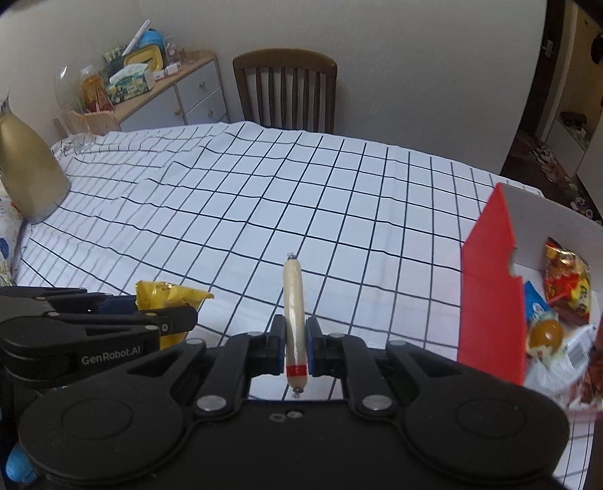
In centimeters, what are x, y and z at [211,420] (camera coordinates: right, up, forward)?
(-1.8, -3.4, 5.0)

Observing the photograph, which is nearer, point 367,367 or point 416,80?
point 367,367

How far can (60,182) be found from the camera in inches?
17.01

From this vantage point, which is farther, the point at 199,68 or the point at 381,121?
the point at 381,121

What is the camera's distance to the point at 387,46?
2.508 ft

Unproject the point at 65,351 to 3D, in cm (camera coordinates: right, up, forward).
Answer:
(-8.8, -3.6, 7.6)

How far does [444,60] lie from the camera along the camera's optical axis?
730 mm

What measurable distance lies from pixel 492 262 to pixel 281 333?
210 mm

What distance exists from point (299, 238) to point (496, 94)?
107.1 centimetres

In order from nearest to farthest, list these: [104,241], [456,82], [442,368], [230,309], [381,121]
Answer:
[442,368]
[230,309]
[104,241]
[456,82]
[381,121]

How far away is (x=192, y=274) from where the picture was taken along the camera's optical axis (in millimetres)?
313

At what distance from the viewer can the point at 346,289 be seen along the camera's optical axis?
0.290 metres

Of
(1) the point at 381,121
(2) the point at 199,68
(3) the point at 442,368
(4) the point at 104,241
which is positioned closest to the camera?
(3) the point at 442,368

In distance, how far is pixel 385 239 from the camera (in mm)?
325

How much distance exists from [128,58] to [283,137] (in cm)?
79.9

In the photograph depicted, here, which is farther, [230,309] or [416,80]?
[416,80]

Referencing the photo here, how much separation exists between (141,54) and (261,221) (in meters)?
0.958

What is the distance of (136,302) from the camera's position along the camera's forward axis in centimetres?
16.2

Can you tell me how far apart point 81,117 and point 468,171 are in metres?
0.931

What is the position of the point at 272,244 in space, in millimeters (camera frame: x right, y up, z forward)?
(-28, 15, 331)

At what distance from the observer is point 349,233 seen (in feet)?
1.094

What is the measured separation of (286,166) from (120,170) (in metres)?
0.345

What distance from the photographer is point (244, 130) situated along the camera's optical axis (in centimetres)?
48.3
